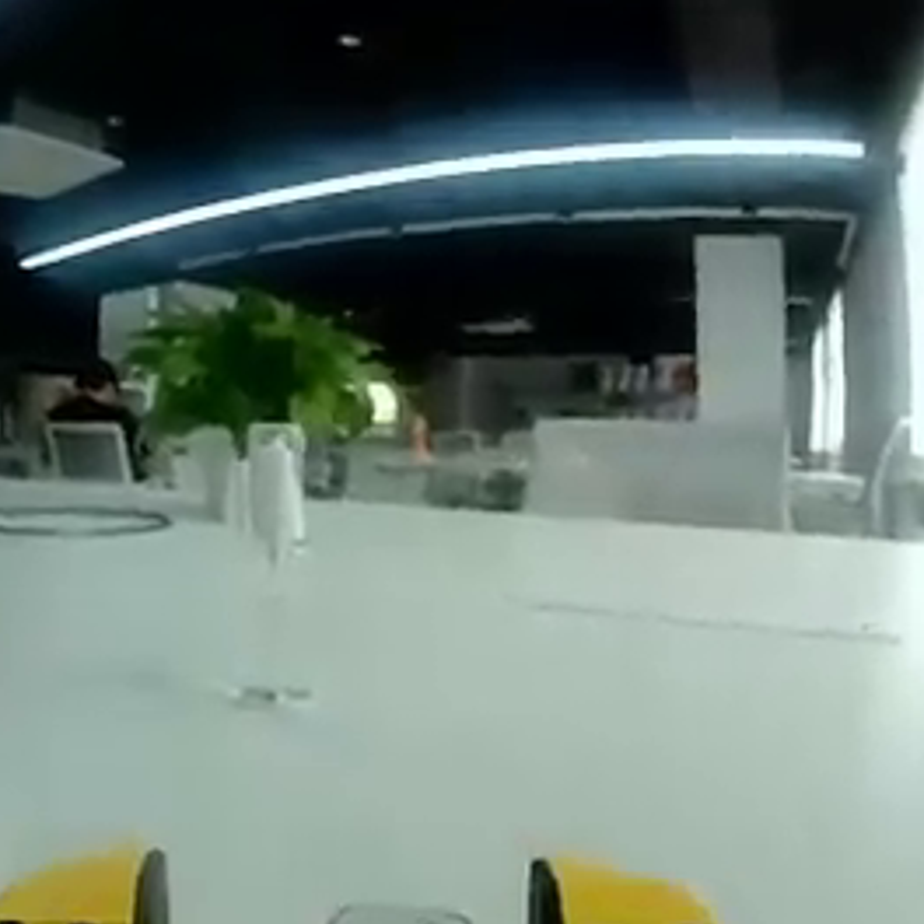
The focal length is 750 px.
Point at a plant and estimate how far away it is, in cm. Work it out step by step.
Position in the image: (257, 362)
Opposite edges: (149, 373), (373, 359)
Size in pixels = √((373 − 149)² + (373 − 359)²) = 224 px
Real size ≈ 30.2 cm
Distance = focal length × real size / size in pixels = 750 × 30.2 / 224 = 101.1 cm
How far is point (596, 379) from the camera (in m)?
5.163
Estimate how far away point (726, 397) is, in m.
4.780
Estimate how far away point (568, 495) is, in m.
1.259
